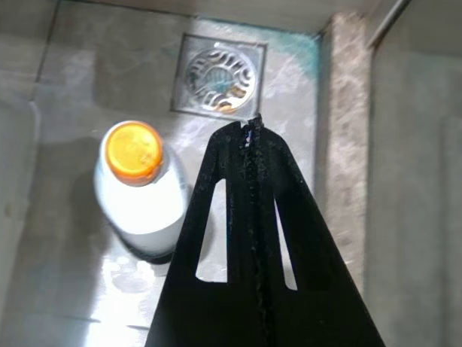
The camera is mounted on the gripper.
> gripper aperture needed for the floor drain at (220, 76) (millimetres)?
about 104 mm
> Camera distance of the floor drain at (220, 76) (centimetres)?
about 57.9 cm
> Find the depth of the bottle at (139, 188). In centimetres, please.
about 27.6 cm
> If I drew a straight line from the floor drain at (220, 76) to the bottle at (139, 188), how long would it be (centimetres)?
about 33.1 cm
